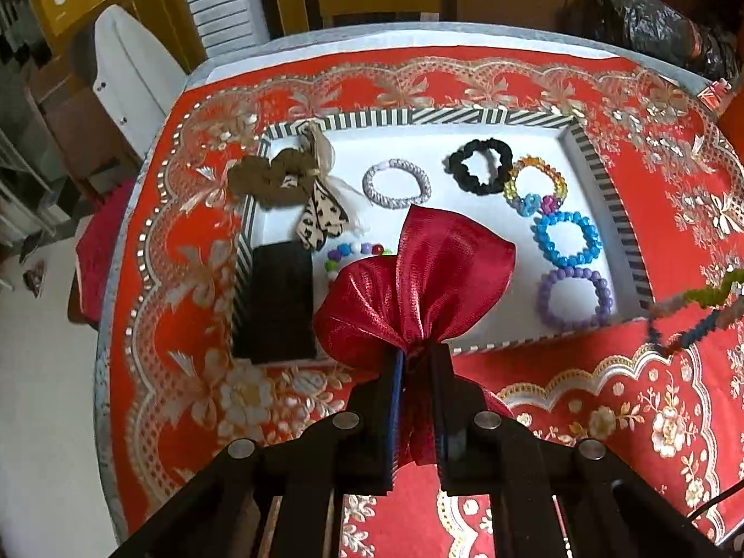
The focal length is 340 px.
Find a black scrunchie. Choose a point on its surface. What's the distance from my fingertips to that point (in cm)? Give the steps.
Where the fingertips would meet: pixel (417, 355), depth ≈ 13.1 cm
Black scrunchie: pixel (467, 182), depth ≈ 30.4 cm
Forward = object depth - fingertip depth = 30.4 - 13.1 = 17.3 cm
Right of the fingertips ≈ 4.6 cm
Down from the fingertips ≈ -11.4 cm
Straight-line distance = sqrt(forward^2 + right^2 + down^2) = sqrt(17.3^2 + 4.6^2 + (-11.4)^2) = 21.2 cm
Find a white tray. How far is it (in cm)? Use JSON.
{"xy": [422, 137], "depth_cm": 33.3}
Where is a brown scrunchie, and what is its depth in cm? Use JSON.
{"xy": [259, 179], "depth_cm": 25.2}
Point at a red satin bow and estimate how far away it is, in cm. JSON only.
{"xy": [449, 271], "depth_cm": 12.6}
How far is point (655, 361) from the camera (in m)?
0.248
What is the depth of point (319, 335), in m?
0.121
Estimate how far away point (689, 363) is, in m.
0.246
